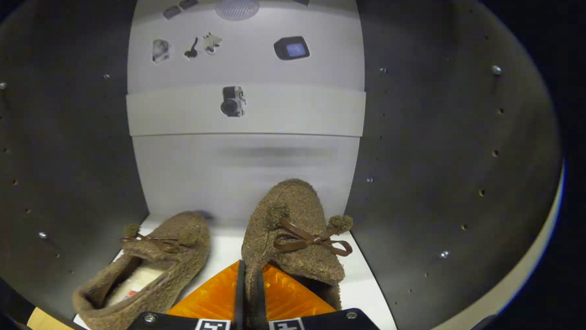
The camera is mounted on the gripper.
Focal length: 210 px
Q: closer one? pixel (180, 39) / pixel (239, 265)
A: pixel (239, 265)
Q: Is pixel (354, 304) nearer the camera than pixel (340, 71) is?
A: yes
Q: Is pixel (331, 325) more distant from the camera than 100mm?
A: no
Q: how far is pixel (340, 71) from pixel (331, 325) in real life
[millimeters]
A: 301
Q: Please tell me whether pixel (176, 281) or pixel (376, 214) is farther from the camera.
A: pixel (376, 214)
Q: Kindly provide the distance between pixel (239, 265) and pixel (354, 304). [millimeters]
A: 142
